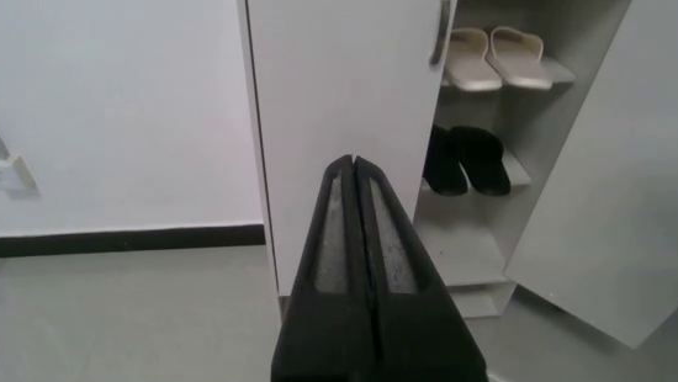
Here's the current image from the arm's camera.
The surface at (545, 126) lies at roughly 629 millimeters from the camera.
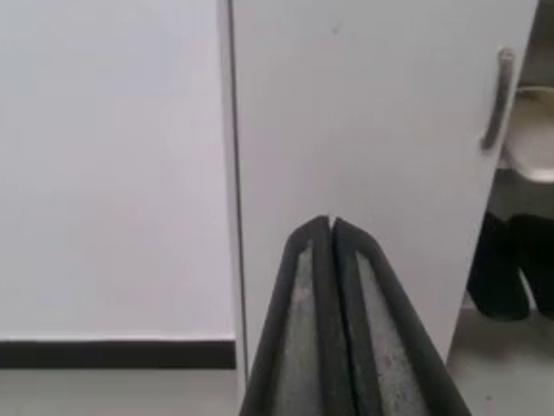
The surface at (39, 125) lies at roughly 752 millimeters from the camera.
